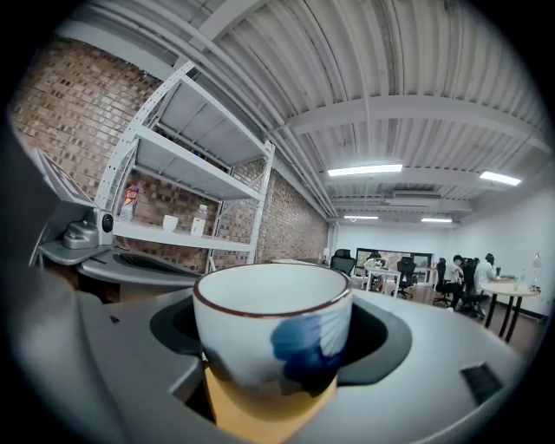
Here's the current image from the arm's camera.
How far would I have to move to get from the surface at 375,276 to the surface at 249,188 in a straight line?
~3.989 meters.
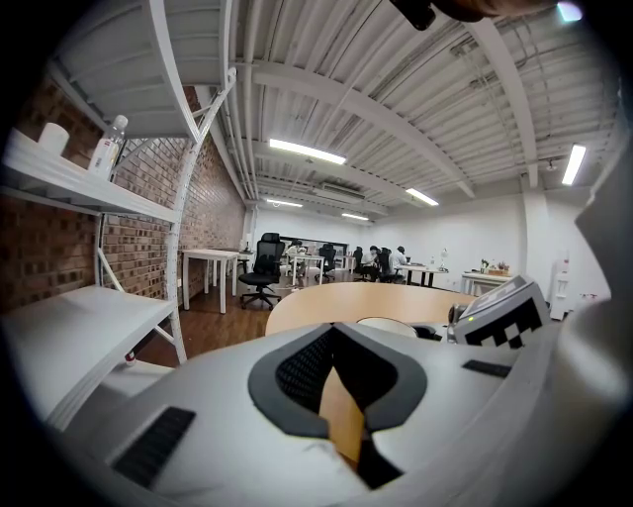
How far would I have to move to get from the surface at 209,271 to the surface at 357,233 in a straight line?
~4.330 meters.
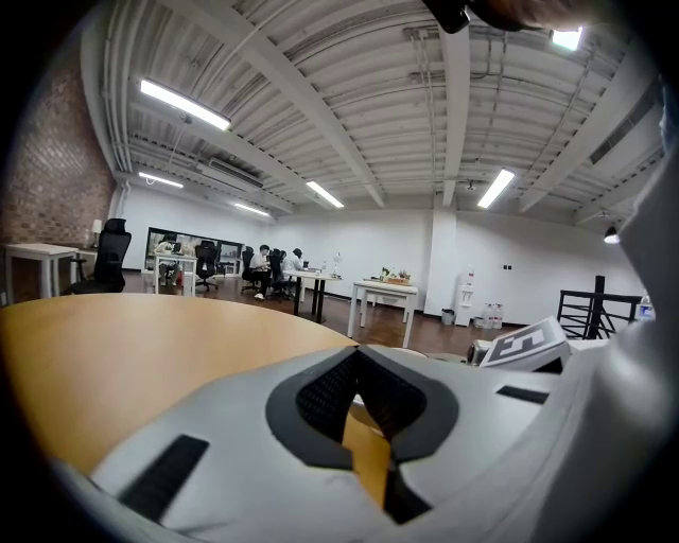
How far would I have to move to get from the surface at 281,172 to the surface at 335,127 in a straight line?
~1.618 meters.
